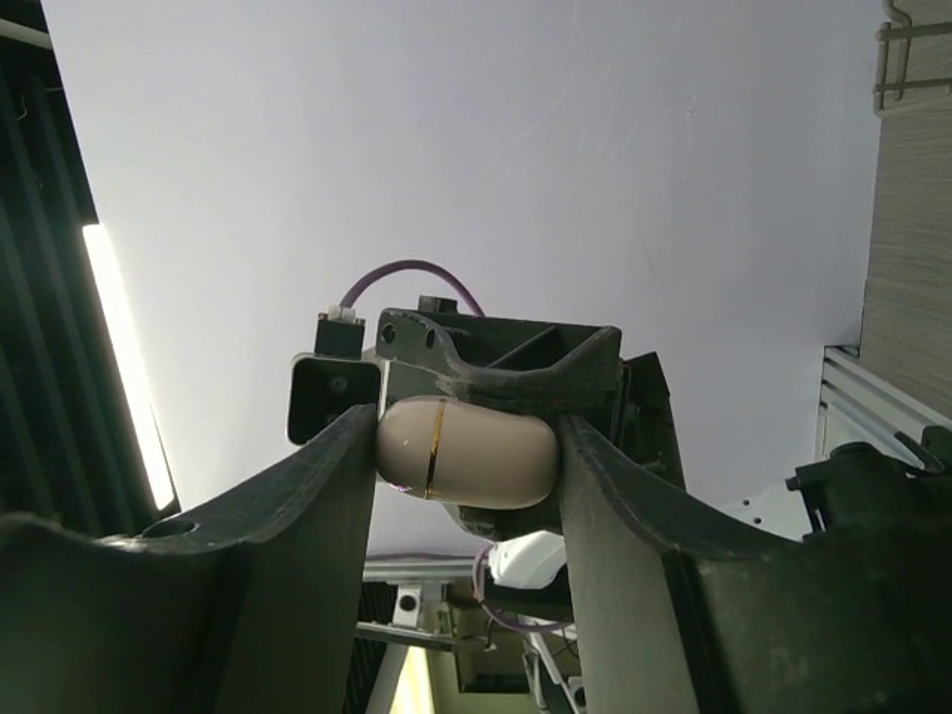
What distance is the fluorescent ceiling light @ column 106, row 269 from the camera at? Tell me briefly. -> 77.5 cm from the camera.
